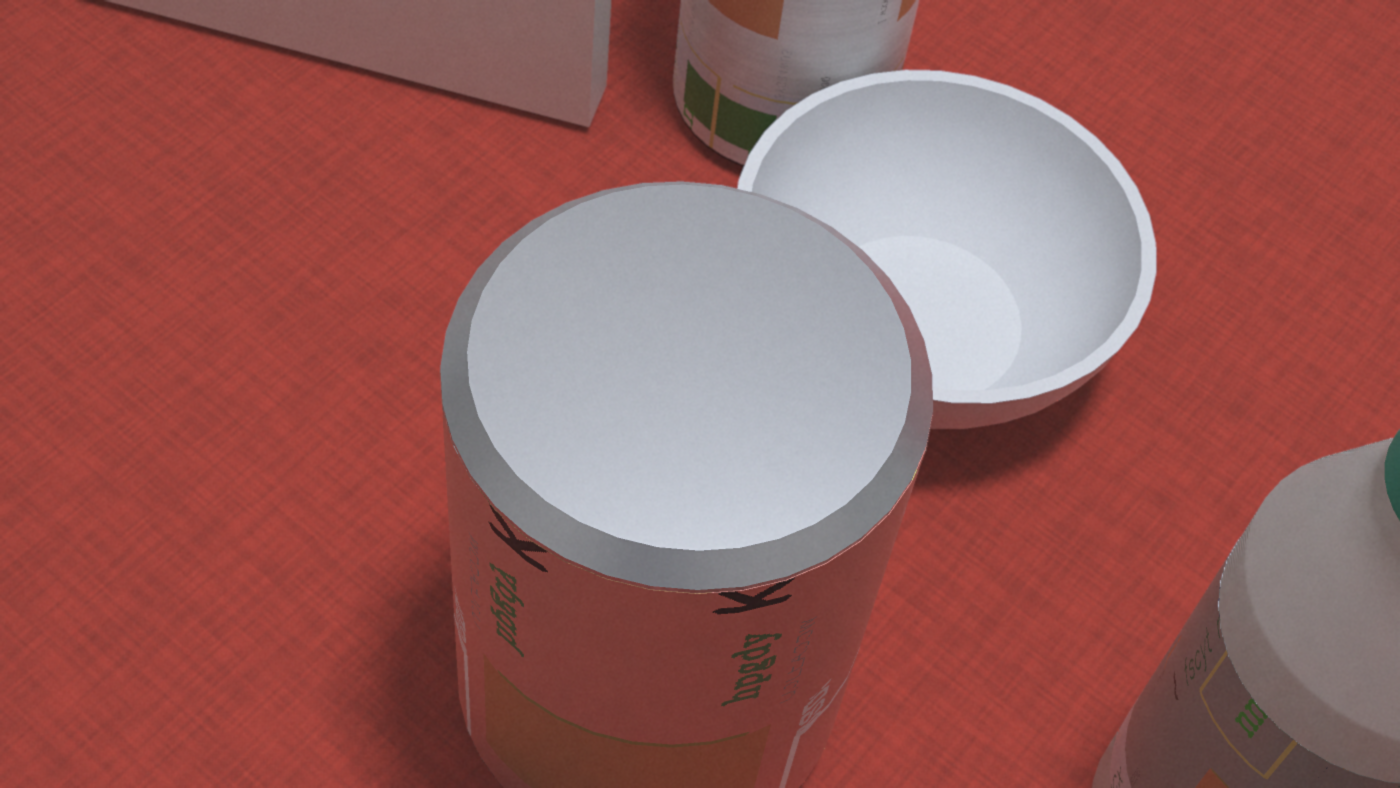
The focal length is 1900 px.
farther from camera (the bowl at column 974, row 228 vs point column 1313, row 571) ... the bowl at column 974, row 228
nearest pick (the can at column 672, row 486, point column 465, row 17) ... the can at column 672, row 486
point column 898, row 117 rearward offset from point column 784, row 749 ... 9.8 centimetres
